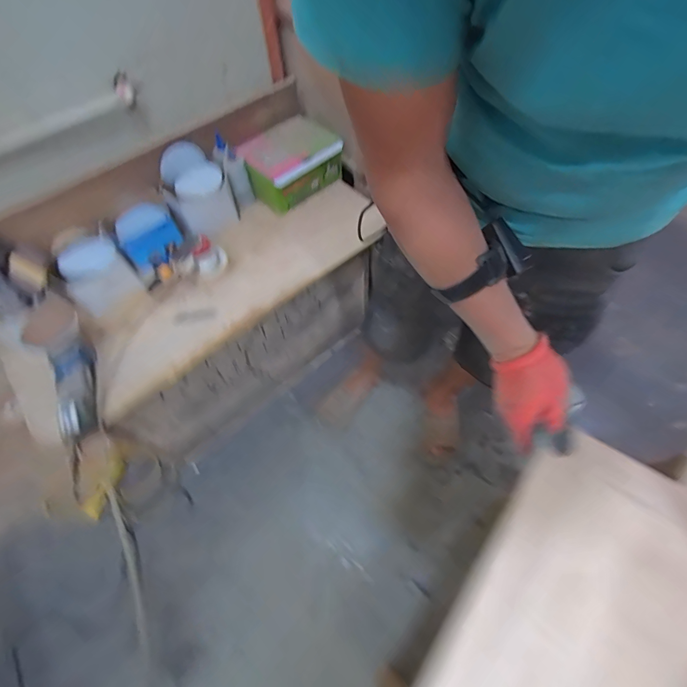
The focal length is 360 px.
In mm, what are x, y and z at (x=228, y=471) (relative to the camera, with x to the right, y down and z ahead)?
(-355, 394, 1097)

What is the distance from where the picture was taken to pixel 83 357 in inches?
28.57

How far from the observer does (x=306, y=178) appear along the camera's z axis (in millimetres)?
958

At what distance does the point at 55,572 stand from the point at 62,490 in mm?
216

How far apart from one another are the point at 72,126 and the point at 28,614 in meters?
1.248

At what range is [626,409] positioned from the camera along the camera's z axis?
4.078 feet

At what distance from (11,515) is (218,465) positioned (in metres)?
0.587

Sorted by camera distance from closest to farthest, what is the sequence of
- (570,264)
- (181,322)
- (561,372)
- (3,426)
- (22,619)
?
(561,372) → (570,264) → (181,322) → (22,619) → (3,426)

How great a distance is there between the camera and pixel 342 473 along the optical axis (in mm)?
1140

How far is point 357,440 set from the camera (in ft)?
3.871

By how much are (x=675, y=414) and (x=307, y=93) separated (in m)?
1.490

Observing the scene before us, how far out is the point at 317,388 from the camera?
4.004ft

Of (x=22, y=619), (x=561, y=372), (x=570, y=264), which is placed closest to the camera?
(x=561, y=372)

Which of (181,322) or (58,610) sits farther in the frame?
(58,610)

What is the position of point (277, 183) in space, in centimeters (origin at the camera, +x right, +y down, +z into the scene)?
(-16.8, -40.9, 90.6)

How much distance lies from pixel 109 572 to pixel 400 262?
1.189 meters

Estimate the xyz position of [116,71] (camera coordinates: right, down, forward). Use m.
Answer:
(-0.516, -0.616, 0.806)

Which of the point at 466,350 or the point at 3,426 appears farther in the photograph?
the point at 3,426

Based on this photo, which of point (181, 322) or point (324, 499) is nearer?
point (181, 322)

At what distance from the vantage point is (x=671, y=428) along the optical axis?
1.104m

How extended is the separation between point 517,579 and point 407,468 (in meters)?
0.813

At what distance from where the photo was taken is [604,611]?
32.4 centimetres

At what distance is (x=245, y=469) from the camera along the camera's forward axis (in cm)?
110.9
